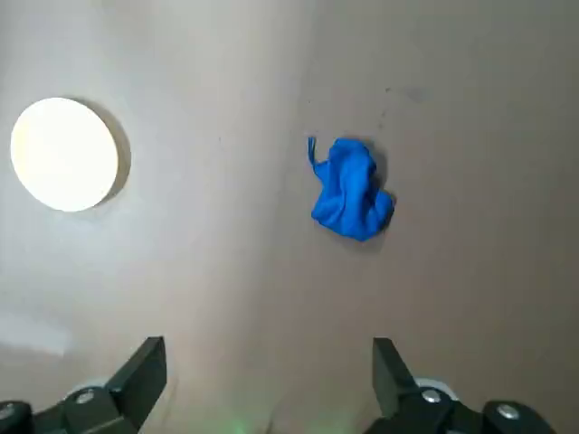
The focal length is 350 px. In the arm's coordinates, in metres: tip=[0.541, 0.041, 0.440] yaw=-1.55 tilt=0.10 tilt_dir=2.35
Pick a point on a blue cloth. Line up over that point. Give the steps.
Blue cloth: pixel (351, 189)
Spot straight below the gripper: (305, 203)
Error right in the picture ≈ 0.072 m
Error up in the picture ≈ 0.028 m
Picture right, in the arm's axes = (cos(yaw), sin(yaw)) = (cos(-1.55), sin(-1.55)) = (0.021, -1.000)
Picture up, in the arm's axes = (-sin(yaw), cos(yaw)) = (1.000, 0.021)
Move = error right * picture right + error up * picture up = 0.072 * (0.021, -1.000) + 0.028 * (1.000, 0.021) = (0.030, -0.071) m
Goal = tip + move = (0.541, 0.041) + (0.030, -0.071) = (0.571, -0.030) m
Length of the move = sqrt(0.030^2 + (-0.071)^2) = 0.077 m
Lined up before moving (within 0.02 m)? 0.077 >= 0.02, so no
